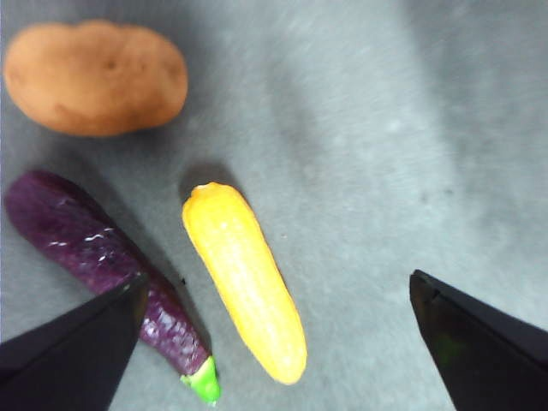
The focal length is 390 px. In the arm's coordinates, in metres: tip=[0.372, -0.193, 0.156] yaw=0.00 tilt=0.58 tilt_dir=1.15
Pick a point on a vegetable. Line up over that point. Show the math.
Vegetable: pixel (221, 226)
Where the gripper would land: (237, 279)
Offset right in the image ≈ -0.010 m
Offset up in the image ≈ 0.030 m
Image right, in the arm's axes = (cos(yaw), sin(yaw)) = (cos(0.00), sin(0.00)) = (1.000, 0.000)
Image up, in the arm's axes = (-sin(yaw), cos(yaw)) = (0.000, 1.000)
Move = offset right × image right + offset up × image up = -0.010 × (1.000, 0.000) + 0.030 × (0.000, 1.000) = (-0.010, 0.030) m
Goal = tip + move = (0.372, -0.193) + (-0.010, 0.030) = (0.362, -0.163) m
Distance to move = √((-0.010)² + 0.030²) = 0.032 m
Lined up to begin with (within 0.02 m)? 0.032 ≥ 0.02, so no
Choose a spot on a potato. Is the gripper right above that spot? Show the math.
Potato: pixel (94, 77)
Where the gripper would land: (237, 279)
Offset right in the image ≈ -0.080 m
Offset up in the image ≈ 0.105 m
Image right, in the arm's axes = (cos(yaw), sin(yaw)) = (cos(0.00), sin(0.00)) = (1.000, 0.000)
Image up, in the arm's axes = (-sin(yaw), cos(yaw)) = (0.000, 1.000)
Move = offset right × image right + offset up × image up = -0.080 × (1.000, 0.000) + 0.105 × (0.000, 1.000) = (-0.080, 0.105) m
Goal = tip + move = (0.372, -0.193) + (-0.080, 0.105) = (0.292, -0.088) m
Distance to move = √((-0.080)² + 0.105²) = 0.132 m
Lined up (within 0.02 m)? 0.132 ≥ 0.02, so no
